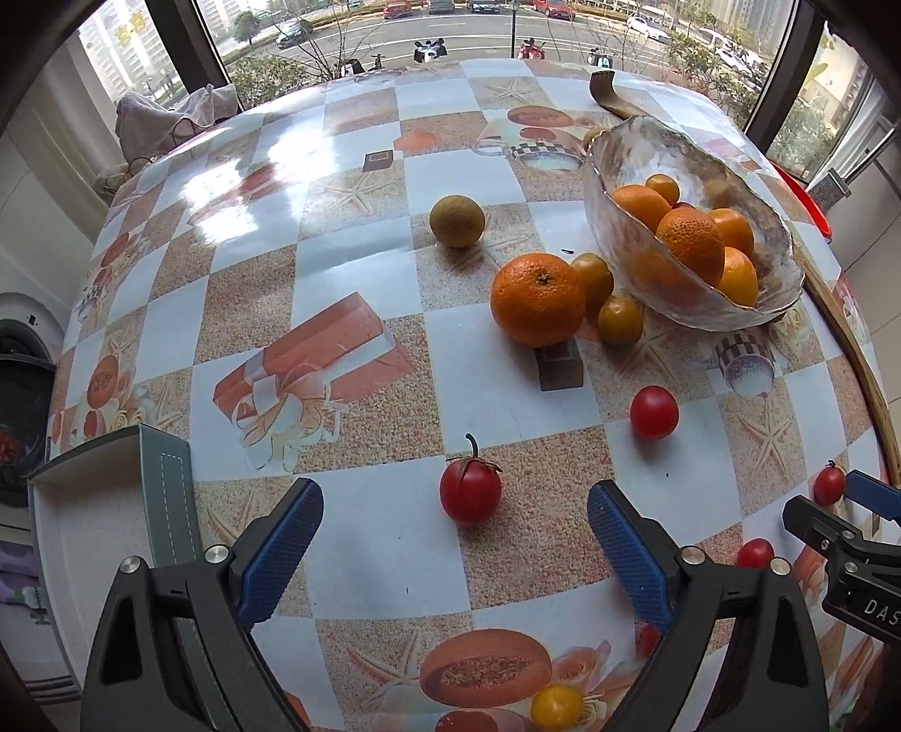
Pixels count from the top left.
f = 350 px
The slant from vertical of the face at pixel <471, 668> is 90°.
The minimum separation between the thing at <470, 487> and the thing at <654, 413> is 6 centimeters.
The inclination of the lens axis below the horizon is 68°.
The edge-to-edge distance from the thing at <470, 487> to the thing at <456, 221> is 9 centimeters.
